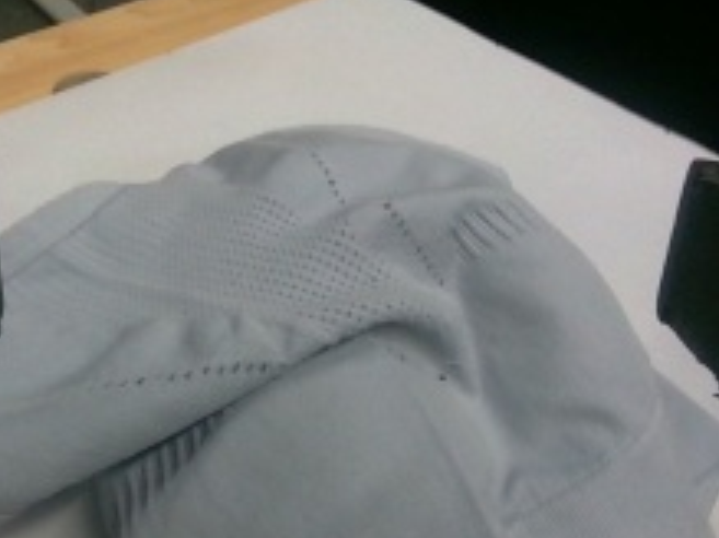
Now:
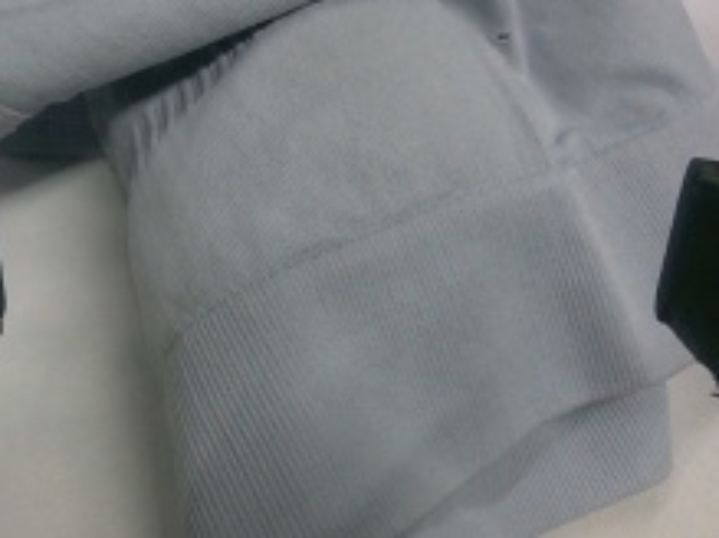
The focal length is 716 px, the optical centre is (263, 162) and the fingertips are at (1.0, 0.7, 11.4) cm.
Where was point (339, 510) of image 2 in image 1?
out of view
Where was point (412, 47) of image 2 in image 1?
[363, 423]
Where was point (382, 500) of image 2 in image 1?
out of view
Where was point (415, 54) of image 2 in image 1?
[366, 430]
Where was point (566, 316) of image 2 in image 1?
out of view
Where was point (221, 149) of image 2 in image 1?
out of view
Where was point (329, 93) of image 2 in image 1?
[288, 487]
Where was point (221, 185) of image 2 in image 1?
out of view
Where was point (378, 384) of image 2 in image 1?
out of view
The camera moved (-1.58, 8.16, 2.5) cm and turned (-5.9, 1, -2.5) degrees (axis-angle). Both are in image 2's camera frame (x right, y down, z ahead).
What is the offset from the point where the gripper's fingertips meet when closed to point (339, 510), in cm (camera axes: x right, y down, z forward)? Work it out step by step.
Match in image 1: out of view, so can't triangulate
Estimated depth ≈ 13.3 cm
Right of the camera = (x − centre x) × depth ÷ focal length = (339 − 263) × 13.3 ÷ 716 = 1.4 cm
Down from the camera = (y − centre y) × depth ÷ focal length = (510 − 162) × 13.3 ÷ 716 = 6.5 cm
Offset = (right, down, depth) − fingertips = (1.4, 6.5, 13.3) − (1.0, 0.7, 11.4) = (0.4, 5.8, 1.9) cm
Would closing now pinch that exact spot? no
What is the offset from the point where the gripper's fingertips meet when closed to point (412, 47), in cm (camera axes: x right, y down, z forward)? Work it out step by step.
Match in image 1: (363, 423)
Lens distortion: small
Without the rotation = (363, 423) rotated by (5.9, -1, 2.5) degrees = (338, 345)
Shift in y = 345 − 47 = 298 px
Pixels from centre = 345 − 162 = 183 px
Depth = (focal length × move down − pixels from centre × move ahead) ÷ shift = (716 × 8.16 − 183 × 2.5) ÷ 298 = (5842.56 − 457.5) ÷ 298 = 5385.06 ÷ 298 = 18.1 cm
Right of the camera = (x − centre x) × depth ÷ focal length = (412 − 263) × 18.1 ÷ 716 = 3.8 cm
Down from the camera = (y − centre y) × depth ÷ focal length = (47 − 162) × 18.1 ÷ 716 = -2.9 cm
Offset = (right, down, depth) − fingertips = (3.8, -2.9, 18.1) − (1.0, 0.7, 11.4) = (2.8, -3.6, 6.7) cm
Would closing now pinch that exact spot? no
